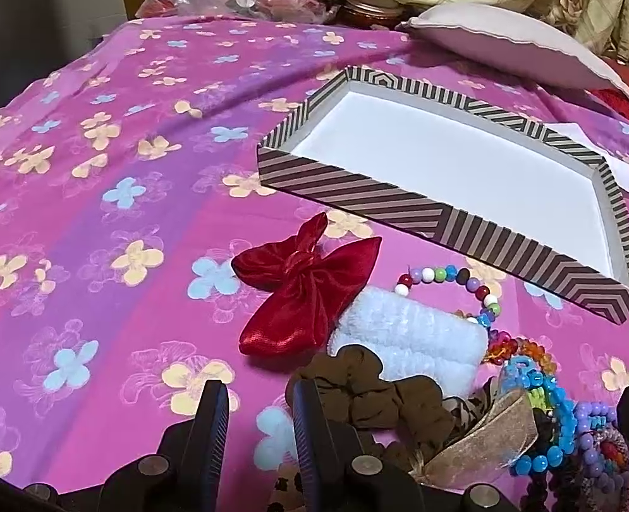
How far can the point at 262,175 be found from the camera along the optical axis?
0.313m

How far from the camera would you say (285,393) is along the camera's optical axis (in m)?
0.182

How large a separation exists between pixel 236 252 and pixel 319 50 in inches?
18.70

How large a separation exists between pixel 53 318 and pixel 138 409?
0.322ft

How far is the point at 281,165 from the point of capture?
0.296m

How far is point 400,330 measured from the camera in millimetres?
181

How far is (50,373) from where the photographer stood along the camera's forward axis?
19.0cm

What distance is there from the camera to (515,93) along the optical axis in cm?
55.2

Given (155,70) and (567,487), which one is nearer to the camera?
(567,487)

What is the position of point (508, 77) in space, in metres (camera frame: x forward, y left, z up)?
(0.598, -0.364, 0.330)

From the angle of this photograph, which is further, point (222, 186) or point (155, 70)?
point (155, 70)

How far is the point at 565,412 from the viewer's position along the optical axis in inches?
7.02

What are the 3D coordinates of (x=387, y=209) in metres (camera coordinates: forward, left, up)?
(0.282, -0.054, 0.034)

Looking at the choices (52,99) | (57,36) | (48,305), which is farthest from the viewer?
(57,36)

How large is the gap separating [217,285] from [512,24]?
0.628 m

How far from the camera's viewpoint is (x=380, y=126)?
39.9 cm

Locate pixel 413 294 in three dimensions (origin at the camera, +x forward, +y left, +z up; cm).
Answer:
(25.2, -6.6, -2.5)

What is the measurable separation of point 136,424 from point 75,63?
73.8 centimetres

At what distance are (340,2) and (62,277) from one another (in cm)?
92.2

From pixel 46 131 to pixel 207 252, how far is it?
0.345 meters

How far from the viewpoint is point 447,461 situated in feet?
0.457

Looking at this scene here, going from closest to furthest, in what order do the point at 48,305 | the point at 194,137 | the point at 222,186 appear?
the point at 48,305, the point at 222,186, the point at 194,137

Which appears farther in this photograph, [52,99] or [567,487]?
[52,99]
